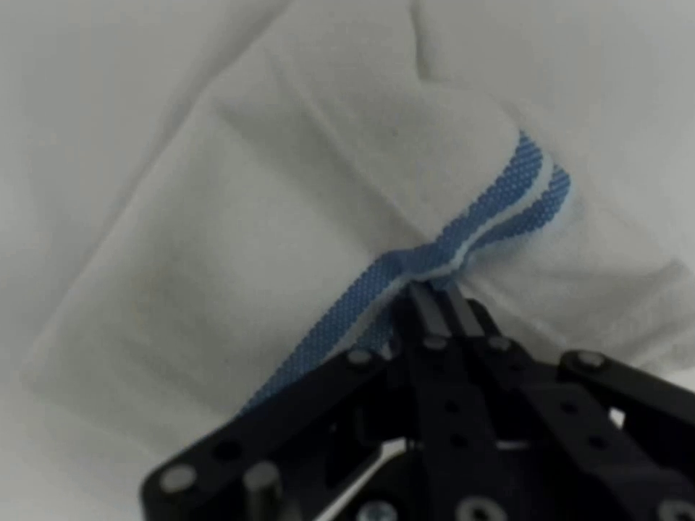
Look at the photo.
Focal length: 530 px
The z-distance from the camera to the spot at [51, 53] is 134 millimetres.
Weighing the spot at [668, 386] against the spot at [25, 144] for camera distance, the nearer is the spot at [668, 386].
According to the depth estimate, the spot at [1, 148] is 142 millimetres from the camera.
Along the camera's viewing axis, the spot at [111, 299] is 167 millimetres out.
